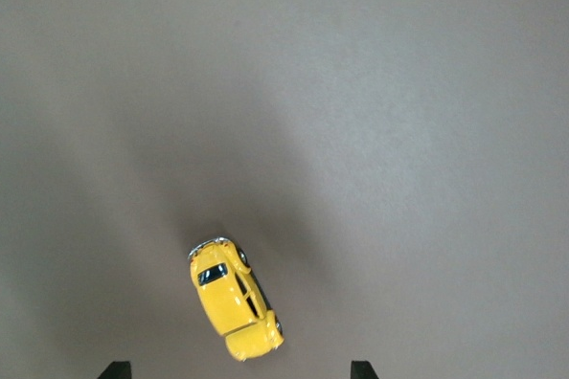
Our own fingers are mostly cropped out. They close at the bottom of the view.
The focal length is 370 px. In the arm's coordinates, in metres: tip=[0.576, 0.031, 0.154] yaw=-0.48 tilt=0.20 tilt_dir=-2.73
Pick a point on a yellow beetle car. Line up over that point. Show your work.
Yellow beetle car: pixel (239, 312)
Going straight down, the gripper lands at: (276, 257)
Gap right in the image ≈ -0.025 m
Gap up in the image ≈ -0.032 m
Image right, in the arm's axes = (cos(yaw), sin(yaw)) = (cos(-0.48), sin(-0.48)) = (0.887, -0.462)
Image up, in the arm's axes = (-sin(yaw), cos(yaw)) = (0.462, 0.887)
Move = gap right × image right + gap up × image up = -0.025 × (0.887, -0.462) + (-0.032) × (0.462, 0.887) = (-0.037, -0.017) m
Target = tip + move = (0.576, 0.031) + (-0.037, -0.017) = (0.539, 0.014) m
Length of the move = √((-0.037)² + (-0.017)²) = 0.041 m
Lined up already (within 0.02 m)? 0.041 ≥ 0.02, so no
